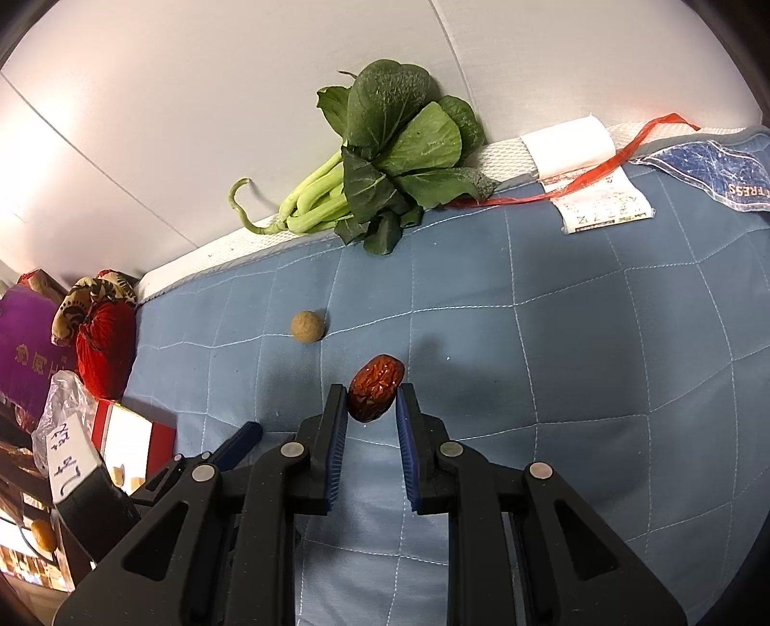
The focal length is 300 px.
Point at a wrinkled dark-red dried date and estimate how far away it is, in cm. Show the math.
Location: (376, 394)
Edge pixels: (357, 421), (390, 355)
Span in the image = sqrt((390 - 357)^2 + (421 - 355)^2) = 74 px
Physical span: about 3.2 cm
Distance = focal length * physical span / span in the image = 300 * 3.2 / 74 = 13.0 cm
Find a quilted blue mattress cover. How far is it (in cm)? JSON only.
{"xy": [601, 347], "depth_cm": 11.6}
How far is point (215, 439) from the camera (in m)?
0.217
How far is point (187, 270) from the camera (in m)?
0.347
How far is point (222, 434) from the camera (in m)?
0.215
